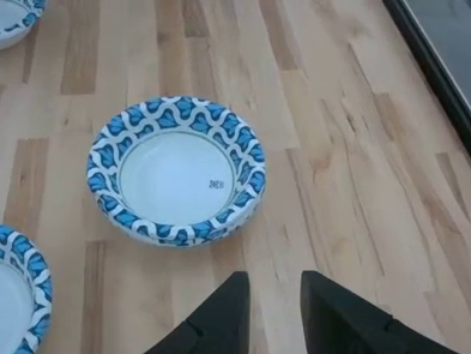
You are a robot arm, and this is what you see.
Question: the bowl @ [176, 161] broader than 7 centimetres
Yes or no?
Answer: Yes

